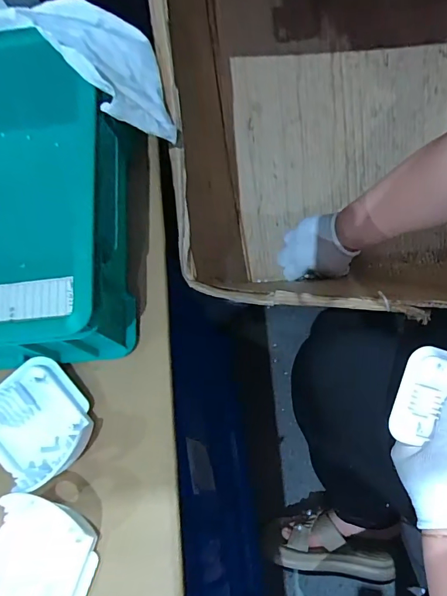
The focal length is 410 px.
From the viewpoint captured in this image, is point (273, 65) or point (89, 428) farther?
point (273, 65)

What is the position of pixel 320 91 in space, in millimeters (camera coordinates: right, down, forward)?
(149, -269, 643)

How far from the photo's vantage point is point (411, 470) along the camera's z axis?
0.32 metres

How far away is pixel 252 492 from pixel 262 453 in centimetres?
9.7

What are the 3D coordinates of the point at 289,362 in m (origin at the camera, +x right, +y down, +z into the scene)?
(0.146, 0.146, 0.850)

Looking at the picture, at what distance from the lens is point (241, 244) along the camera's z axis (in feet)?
2.28

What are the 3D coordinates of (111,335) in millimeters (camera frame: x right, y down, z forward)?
(-87, 40, 372)

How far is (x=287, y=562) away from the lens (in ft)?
2.03

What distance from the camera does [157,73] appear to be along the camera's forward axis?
1.415 ft

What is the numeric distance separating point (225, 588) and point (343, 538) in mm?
233

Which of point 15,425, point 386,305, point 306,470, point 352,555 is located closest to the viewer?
point 15,425

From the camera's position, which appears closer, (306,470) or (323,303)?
(323,303)

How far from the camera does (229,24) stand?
79.7 centimetres

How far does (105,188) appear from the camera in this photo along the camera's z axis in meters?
0.42

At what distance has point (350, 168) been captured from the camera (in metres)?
0.66

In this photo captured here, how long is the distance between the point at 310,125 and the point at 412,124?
151 mm

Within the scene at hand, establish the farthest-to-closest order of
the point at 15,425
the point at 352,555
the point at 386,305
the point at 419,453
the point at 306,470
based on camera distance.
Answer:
the point at 306,470
the point at 352,555
the point at 386,305
the point at 15,425
the point at 419,453

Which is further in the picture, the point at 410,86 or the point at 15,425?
the point at 410,86

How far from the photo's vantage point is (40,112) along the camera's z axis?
494 mm

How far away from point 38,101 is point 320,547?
707mm

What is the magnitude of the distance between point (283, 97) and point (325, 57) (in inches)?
3.00

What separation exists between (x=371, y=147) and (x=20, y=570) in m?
0.66

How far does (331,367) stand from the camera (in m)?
0.46
